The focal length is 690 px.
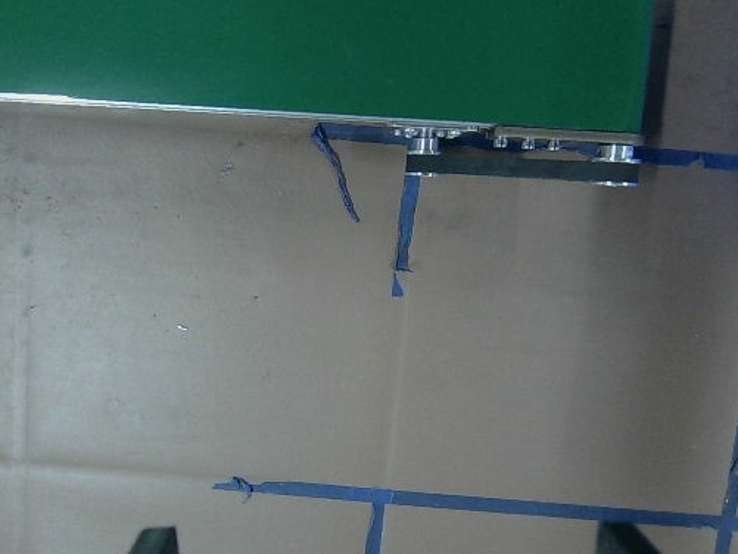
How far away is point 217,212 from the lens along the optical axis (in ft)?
1.433

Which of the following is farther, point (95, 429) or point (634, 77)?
point (95, 429)

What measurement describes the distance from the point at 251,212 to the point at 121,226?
0.084 metres

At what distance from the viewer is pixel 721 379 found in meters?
0.462

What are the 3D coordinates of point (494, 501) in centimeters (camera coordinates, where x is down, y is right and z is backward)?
(15.3, 8.5, -46.8)

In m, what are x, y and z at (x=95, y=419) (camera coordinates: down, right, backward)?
(0.096, -0.185, -0.452)

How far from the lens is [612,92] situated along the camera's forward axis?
0.366 m

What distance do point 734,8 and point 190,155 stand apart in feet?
1.136

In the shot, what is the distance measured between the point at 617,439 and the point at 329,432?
19.3 centimetres

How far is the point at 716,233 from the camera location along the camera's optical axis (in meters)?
0.449

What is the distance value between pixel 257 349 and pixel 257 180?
11.1 cm

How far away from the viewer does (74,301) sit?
1.447ft

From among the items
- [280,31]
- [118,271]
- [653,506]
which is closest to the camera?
[280,31]

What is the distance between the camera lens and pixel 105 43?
35.5 cm

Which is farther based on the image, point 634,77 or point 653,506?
point 653,506

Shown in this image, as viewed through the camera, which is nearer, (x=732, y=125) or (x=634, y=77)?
(x=634, y=77)

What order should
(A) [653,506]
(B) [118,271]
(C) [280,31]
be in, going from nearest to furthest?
(C) [280,31], (B) [118,271], (A) [653,506]

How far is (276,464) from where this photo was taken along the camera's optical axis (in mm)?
460

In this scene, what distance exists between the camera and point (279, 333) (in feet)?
1.471

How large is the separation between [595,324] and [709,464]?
0.126m

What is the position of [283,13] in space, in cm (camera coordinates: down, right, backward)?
(-13.6, -4.4, -35.6)

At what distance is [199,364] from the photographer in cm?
44.9

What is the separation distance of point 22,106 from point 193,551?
31.7 centimetres
